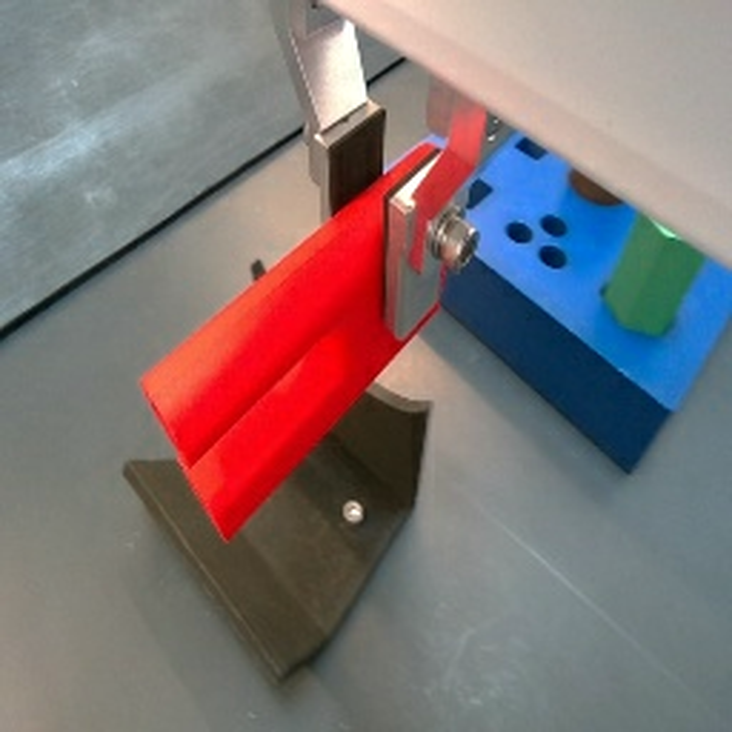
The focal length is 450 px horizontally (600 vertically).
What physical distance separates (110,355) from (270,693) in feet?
0.69

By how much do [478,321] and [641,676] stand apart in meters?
0.18

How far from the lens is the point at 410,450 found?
22.5 cm

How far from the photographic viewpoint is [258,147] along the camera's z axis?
1.437ft

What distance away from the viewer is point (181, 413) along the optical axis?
0.11 meters

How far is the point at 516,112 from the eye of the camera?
68 millimetres

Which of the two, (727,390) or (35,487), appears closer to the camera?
(35,487)

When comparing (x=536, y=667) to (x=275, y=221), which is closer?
(x=536, y=667)

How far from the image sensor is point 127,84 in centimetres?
37.9

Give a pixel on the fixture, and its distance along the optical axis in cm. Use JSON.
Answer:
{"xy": [301, 559], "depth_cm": 23.8}

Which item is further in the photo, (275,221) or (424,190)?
(275,221)

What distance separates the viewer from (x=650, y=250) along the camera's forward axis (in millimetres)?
236

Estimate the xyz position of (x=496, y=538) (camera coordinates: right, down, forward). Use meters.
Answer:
(0.078, 0.073, 0.251)

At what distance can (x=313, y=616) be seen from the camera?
224 millimetres

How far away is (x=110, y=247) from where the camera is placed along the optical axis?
1.186ft

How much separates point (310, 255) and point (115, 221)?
0.30 meters

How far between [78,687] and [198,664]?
5.7 centimetres

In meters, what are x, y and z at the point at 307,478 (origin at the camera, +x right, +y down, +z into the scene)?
(-0.030, 0.050, 0.262)
